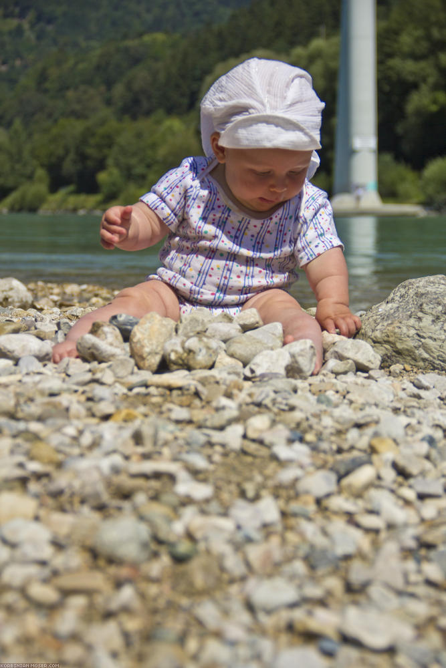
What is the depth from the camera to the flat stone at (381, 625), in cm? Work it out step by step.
Opposite edges: (344, 612), (412, 639)
Real size parallel to the image plane ≈ 10.8 cm
Size in pixels = √((412 − 344)² + (639 − 612)²) = 73 px
Focal length ≈ 700 px
Depth = focal length × real size ÷ size in pixels = 700 × 10.8 ÷ 73 = 103.6 cm
